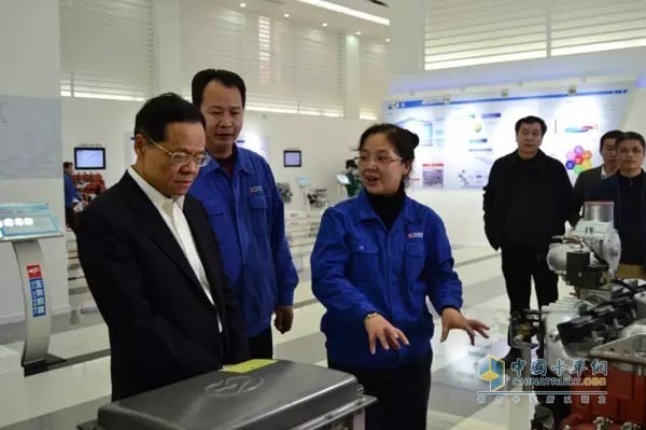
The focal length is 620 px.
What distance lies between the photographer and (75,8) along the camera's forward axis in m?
9.85

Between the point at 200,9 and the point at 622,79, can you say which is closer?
the point at 622,79

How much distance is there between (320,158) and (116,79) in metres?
4.99

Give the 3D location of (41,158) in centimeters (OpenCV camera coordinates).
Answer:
(-260, -52, 578)

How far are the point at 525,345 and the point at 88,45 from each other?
31.9ft

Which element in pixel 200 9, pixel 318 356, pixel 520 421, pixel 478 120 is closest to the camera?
pixel 520 421

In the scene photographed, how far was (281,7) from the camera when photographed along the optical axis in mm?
12477

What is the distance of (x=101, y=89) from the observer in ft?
34.0

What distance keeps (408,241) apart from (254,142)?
10.6 meters

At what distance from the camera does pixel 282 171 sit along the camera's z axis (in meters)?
13.1

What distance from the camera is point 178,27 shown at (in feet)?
36.8

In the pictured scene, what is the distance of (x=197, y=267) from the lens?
5.41 ft

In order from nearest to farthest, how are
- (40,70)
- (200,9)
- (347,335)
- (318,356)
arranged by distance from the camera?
(347,335)
(318,356)
(40,70)
(200,9)

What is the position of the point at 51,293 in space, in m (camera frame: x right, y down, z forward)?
(-2.61, 0.76, 6.00)

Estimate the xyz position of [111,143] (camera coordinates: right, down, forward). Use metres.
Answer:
(-3.36, -1.13, 9.92)

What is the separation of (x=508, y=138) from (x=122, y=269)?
338 inches

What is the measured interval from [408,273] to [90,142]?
869cm

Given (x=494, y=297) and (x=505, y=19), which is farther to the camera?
(x=505, y=19)

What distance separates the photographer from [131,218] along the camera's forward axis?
1527mm

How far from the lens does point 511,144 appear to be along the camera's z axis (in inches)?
365

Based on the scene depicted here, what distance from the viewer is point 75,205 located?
8258mm

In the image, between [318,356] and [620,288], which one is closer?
[620,288]

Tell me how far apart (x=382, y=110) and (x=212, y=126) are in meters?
8.48
